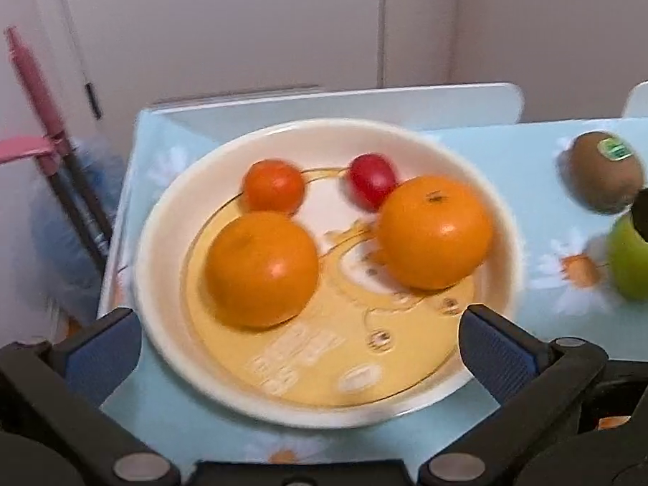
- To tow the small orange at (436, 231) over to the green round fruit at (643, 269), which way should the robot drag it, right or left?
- right
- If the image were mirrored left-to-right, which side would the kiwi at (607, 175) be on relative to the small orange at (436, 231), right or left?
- left
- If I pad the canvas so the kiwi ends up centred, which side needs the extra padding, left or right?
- right
